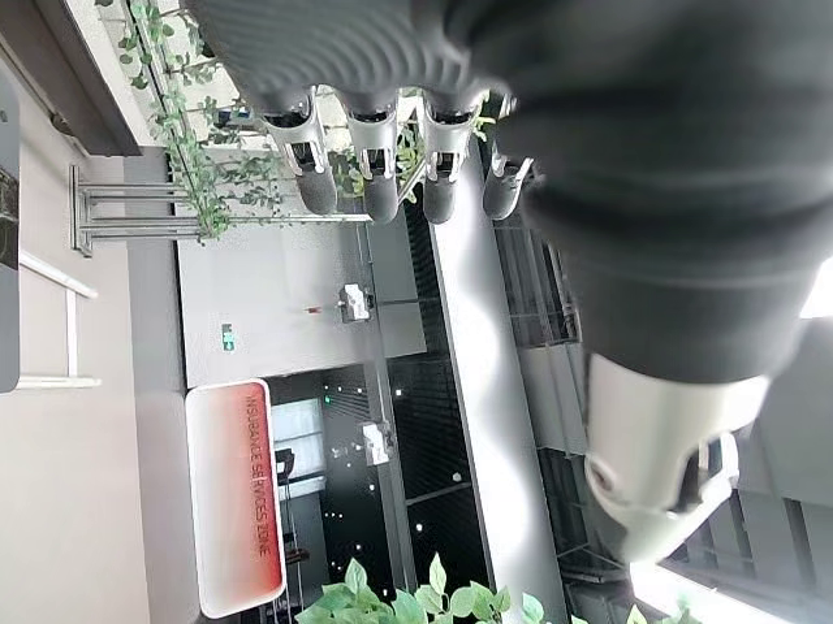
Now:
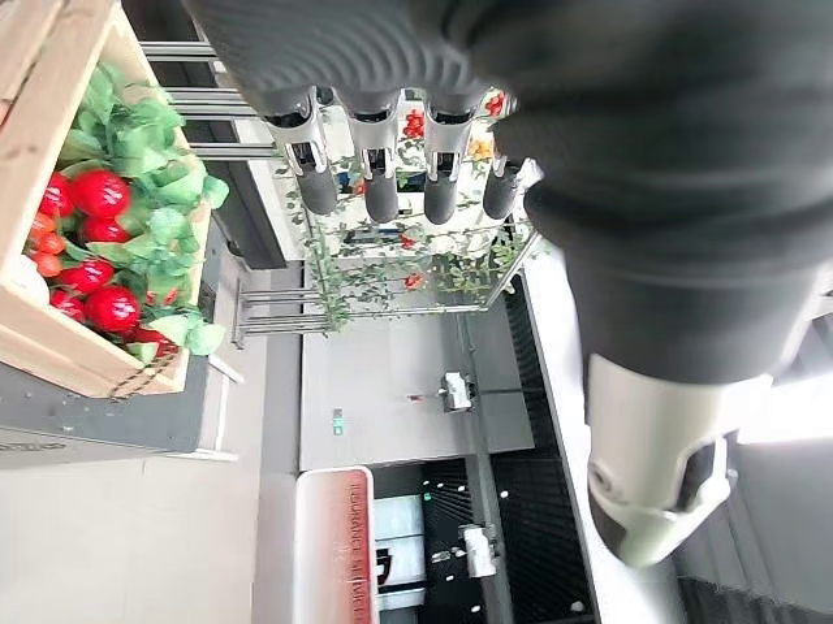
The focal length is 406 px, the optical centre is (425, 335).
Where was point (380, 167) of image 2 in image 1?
on the gripper
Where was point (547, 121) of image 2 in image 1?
on the gripper
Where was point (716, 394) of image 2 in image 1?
on the gripper
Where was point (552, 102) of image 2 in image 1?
on the gripper
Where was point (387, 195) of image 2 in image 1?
moved
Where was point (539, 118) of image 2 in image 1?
on the gripper
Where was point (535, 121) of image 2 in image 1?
on the gripper
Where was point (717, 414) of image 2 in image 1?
on the gripper
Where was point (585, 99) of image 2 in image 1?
on the gripper
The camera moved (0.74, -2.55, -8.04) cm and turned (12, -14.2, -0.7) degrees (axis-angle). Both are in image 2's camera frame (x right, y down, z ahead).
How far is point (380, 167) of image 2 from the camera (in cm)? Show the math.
In image 1: it moves with the camera, so can't triangulate
Depth by eye: about 15.6 cm
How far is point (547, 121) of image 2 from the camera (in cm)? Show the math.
In image 1: it moves with the camera, so can't triangulate
Depth by eye: about 6.0 cm
